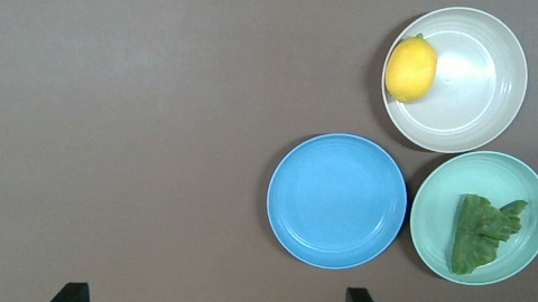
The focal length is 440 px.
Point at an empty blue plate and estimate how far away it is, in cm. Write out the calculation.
Location: (336, 200)
Endpoints: (267, 201), (406, 201)
Size in pixels = 406 - 267 = 139 px
Physical size ≈ 19.8 cm
Depth = focal length · physical size / size in pixels = 440 · 19.8 / 139 = 62.7 cm
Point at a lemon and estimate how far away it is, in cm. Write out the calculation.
Location: (410, 68)
Endpoints: (407, 101), (414, 37)
Size in pixels = √((414 - 407)² + (101 - 37)²) = 64 px
Physical size ≈ 8.5 cm
Depth = focal length · physical size / size in pixels = 440 · 8.5 / 64 = 58.4 cm
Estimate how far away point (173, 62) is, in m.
0.622
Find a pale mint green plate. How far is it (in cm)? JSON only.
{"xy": [434, 229], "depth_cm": 63.4}
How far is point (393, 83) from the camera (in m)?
0.570
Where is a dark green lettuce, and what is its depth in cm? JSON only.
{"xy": [480, 229], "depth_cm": 60.9}
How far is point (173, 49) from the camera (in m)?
0.620
